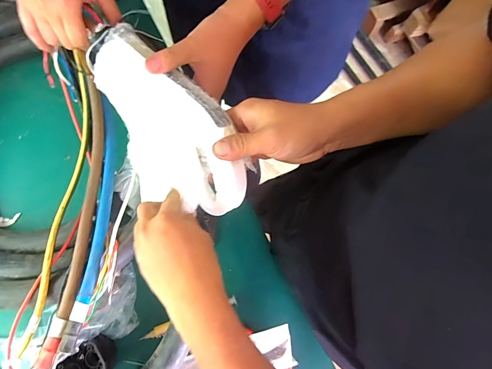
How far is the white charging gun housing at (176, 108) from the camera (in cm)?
37.8
